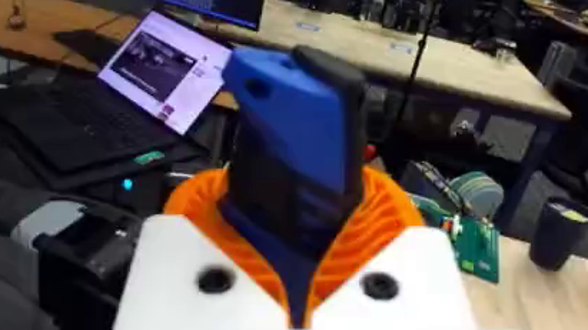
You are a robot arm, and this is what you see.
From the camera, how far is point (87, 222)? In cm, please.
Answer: 37.8 cm or so.
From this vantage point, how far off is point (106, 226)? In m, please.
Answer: I'd say 0.378 m.
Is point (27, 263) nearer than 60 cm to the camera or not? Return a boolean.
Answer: True
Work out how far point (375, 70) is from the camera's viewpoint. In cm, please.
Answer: Approximately 186.3 cm.
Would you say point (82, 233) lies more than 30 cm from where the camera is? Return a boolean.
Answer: True
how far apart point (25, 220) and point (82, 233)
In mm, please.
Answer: Roughly 43 mm.
